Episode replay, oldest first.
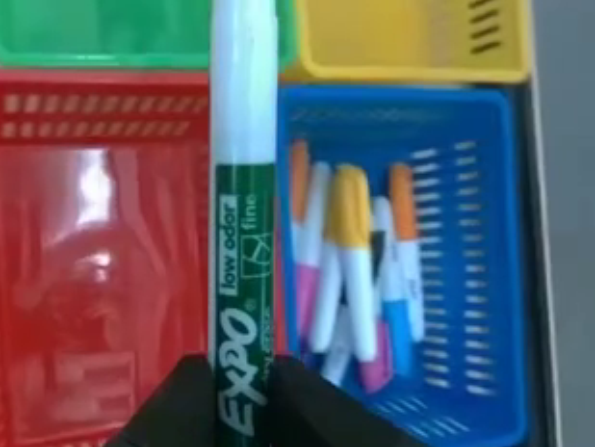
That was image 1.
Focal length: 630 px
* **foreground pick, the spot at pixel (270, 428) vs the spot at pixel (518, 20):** the spot at pixel (270, 428)
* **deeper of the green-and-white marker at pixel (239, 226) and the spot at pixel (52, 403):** the spot at pixel (52, 403)
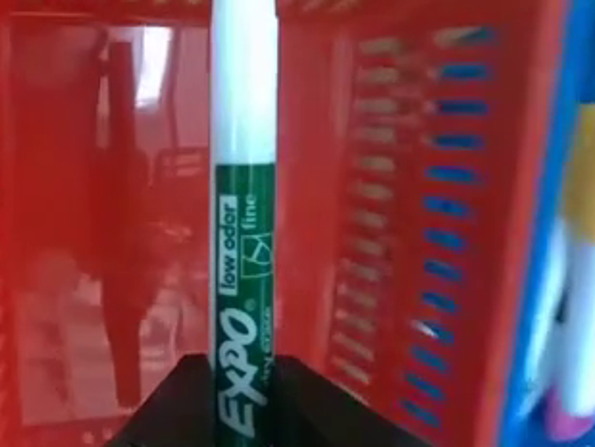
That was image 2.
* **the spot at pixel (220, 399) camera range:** 9.4 cm
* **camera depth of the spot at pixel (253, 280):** 9.5 cm
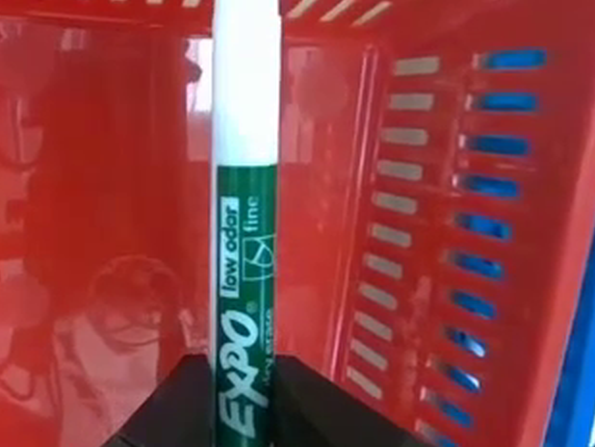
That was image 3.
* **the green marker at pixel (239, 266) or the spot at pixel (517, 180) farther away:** the spot at pixel (517, 180)
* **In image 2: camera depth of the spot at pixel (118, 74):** 14.8 cm
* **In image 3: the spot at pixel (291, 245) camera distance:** 15.0 cm
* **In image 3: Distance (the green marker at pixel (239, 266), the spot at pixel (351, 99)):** 6.7 cm
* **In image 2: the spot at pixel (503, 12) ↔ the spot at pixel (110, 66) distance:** 8.5 cm
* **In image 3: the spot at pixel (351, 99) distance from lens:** 14.8 cm
